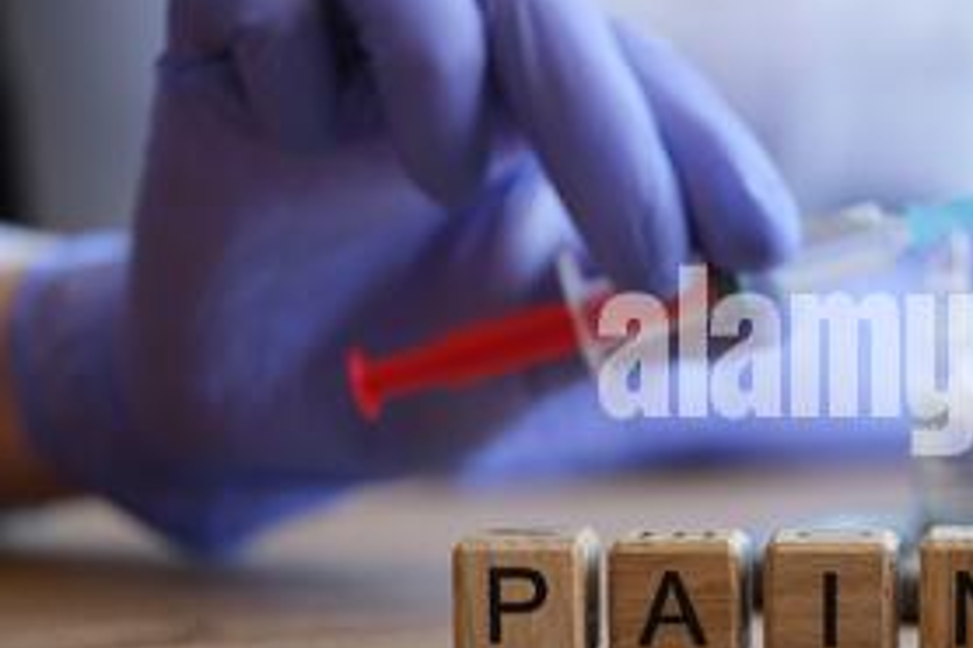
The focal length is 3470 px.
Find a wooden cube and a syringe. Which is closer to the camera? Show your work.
Wooden cube: pixel (526, 600), depth: about 50.2 cm
Syringe: pixel (810, 271), depth: about 55.4 cm
Depths: 50.2 < 55.4
Answer: wooden cube
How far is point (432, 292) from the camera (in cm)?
61.4
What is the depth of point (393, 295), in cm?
62.0
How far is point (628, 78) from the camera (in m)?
0.54
